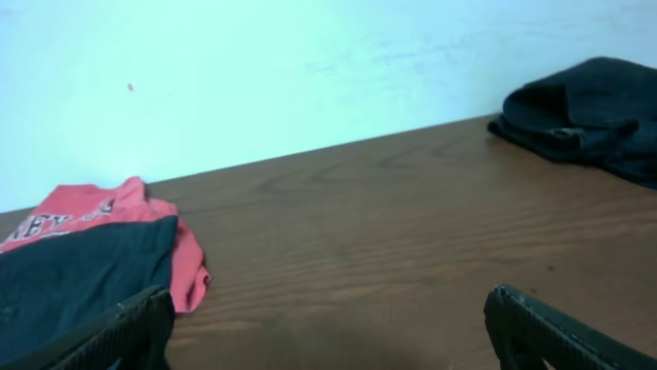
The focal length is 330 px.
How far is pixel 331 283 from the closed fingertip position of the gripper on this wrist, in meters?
0.265

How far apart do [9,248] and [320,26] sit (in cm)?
53.0

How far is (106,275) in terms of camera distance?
1.112 feet

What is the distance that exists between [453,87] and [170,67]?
0.484m

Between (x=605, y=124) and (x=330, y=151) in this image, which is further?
(x=330, y=151)

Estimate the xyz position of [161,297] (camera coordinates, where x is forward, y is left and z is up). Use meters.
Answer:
(0.089, 0.046, -0.030)

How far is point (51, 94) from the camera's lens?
1.639 ft

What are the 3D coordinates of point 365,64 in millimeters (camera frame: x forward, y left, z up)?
(564, -58, 206)

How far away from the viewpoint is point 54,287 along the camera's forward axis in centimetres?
34.0

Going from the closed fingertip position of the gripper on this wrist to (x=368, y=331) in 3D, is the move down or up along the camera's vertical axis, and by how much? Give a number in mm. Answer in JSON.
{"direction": "down", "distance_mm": 97}

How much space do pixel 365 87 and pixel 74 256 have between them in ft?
1.576

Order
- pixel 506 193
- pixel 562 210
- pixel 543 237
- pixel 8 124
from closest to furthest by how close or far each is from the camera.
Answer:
pixel 543 237 < pixel 562 210 < pixel 506 193 < pixel 8 124

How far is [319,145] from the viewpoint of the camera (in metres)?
0.622

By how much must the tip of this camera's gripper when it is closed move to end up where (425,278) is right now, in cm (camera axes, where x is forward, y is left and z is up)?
(24.6, -9.7, -6.1)

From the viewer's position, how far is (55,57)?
0.478 m

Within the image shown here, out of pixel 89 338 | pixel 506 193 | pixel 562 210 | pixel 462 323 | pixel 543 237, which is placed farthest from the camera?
pixel 506 193

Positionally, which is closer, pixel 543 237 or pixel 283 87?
pixel 543 237

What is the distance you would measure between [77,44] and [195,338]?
0.451 metres

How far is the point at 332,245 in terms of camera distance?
1.314 feet

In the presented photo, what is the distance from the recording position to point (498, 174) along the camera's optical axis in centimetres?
48.0

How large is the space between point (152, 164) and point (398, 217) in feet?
1.427

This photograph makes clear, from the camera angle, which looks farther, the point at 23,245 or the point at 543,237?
the point at 23,245

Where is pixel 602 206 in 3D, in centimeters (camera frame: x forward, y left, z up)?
(39.6, -32.5, -2.4)

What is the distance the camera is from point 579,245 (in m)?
0.350

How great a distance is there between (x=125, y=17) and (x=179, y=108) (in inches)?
5.56

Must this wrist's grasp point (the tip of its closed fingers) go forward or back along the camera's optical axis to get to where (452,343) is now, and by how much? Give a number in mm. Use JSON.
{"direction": "forward", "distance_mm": 184}

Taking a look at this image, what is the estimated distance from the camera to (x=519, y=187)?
0.447m
